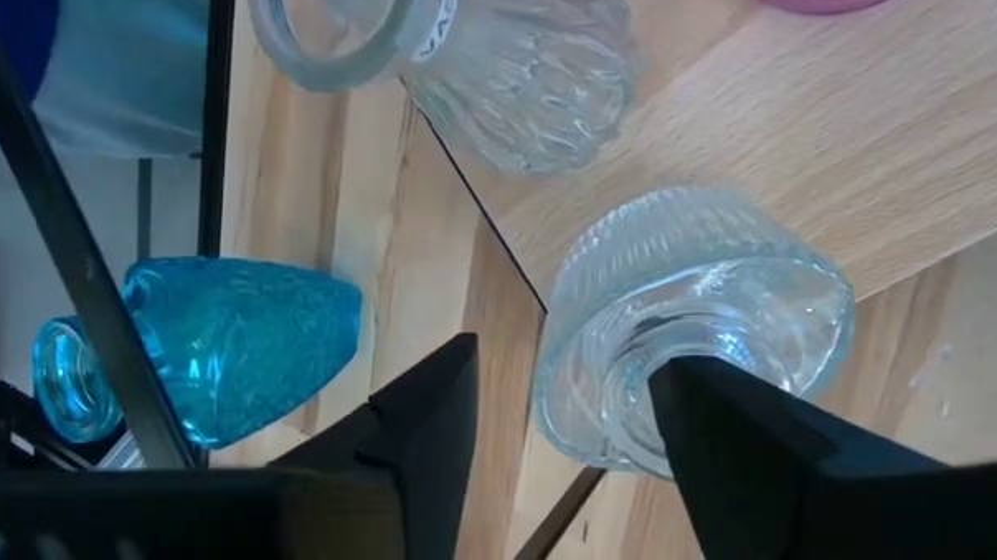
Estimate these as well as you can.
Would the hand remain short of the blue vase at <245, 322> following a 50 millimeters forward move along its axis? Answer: yes
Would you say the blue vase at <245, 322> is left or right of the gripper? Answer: Pretty sure it's left.
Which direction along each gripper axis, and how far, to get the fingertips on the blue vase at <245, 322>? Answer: Shift 128 millimeters left, 47 millimeters down and 105 millimeters forward.
